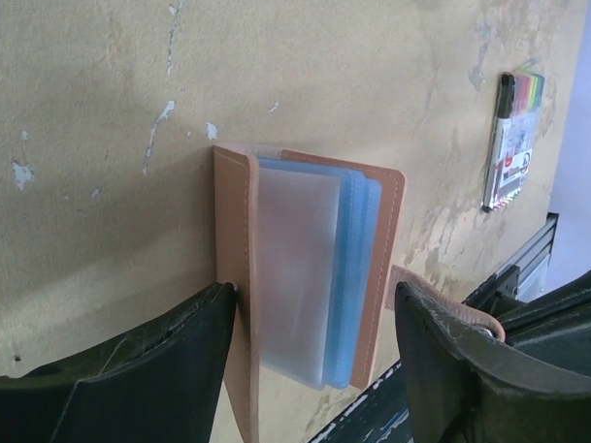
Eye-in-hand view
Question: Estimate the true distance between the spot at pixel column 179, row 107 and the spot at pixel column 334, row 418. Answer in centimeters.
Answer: The distance is about 25.9 cm.

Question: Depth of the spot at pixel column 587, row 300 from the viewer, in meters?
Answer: I'd estimate 0.140 m.

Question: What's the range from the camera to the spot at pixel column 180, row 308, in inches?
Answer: The spot at pixel column 180, row 308 sits about 4.5 in away.

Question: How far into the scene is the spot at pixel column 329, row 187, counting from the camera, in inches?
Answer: Roughly 6.2 in.

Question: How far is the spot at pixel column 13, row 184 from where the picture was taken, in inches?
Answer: I'd estimate 5.5 in.

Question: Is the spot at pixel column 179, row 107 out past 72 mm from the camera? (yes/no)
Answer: Yes

